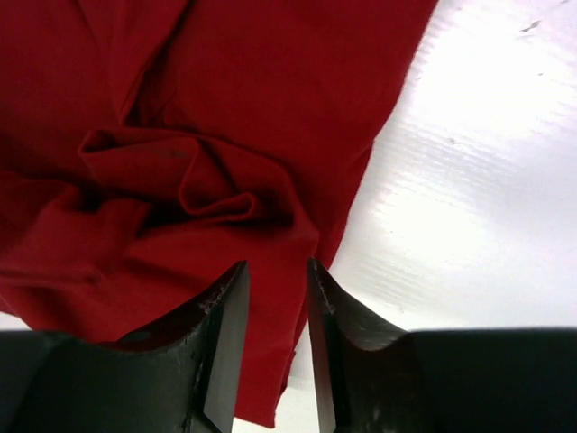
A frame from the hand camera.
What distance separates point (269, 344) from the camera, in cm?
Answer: 21.6 centimeters
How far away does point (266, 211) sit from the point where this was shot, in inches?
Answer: 7.0 inches
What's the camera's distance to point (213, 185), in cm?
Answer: 17.3 centimeters
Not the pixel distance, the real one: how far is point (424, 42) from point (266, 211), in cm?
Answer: 10.1 centimeters
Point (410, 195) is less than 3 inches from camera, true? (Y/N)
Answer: N
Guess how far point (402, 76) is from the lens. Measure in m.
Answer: 0.139 meters
